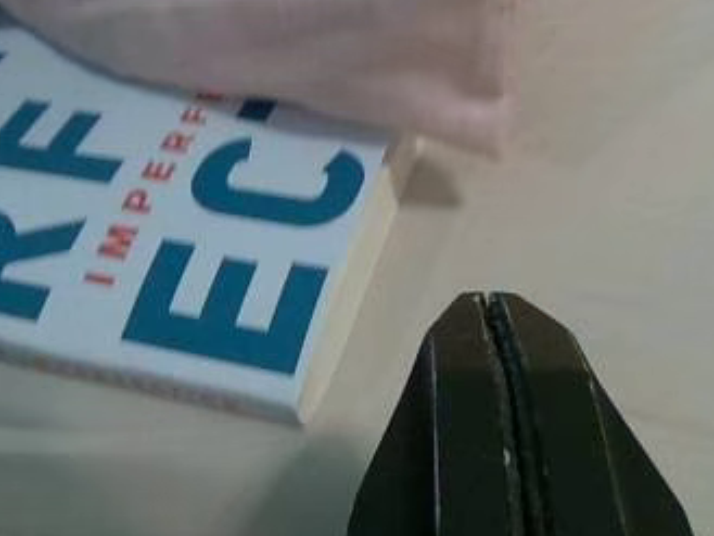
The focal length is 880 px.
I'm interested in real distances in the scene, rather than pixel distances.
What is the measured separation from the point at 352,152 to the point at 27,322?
82 mm

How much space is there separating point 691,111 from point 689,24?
0.04 m

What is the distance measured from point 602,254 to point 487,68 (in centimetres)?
5.2

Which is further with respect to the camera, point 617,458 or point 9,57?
point 9,57

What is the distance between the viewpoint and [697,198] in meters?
0.21

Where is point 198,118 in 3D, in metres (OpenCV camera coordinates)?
(-0.040, -0.039, 0.224)

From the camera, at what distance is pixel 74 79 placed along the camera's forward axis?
241mm

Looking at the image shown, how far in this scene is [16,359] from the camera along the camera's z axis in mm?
200

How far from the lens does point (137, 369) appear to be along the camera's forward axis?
0.19 meters

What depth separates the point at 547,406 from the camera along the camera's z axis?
0.265 ft

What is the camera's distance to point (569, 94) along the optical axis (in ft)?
0.76

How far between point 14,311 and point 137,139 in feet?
0.17

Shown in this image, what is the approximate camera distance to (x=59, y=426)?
0.650 ft

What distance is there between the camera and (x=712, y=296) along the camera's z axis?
18.9 cm

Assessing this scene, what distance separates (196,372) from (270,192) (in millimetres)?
47

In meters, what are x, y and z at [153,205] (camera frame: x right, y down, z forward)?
(-0.048, -0.015, 0.211)

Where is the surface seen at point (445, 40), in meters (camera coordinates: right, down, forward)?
(0.018, -0.047, 0.178)

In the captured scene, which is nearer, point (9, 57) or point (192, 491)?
point (192, 491)

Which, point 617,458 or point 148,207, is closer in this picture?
point 617,458

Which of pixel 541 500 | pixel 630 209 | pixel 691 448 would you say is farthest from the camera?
pixel 630 209

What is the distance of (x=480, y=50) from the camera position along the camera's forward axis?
176mm

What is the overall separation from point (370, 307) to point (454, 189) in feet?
0.13

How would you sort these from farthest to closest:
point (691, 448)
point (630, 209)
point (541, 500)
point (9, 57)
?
point (9, 57) → point (630, 209) → point (691, 448) → point (541, 500)
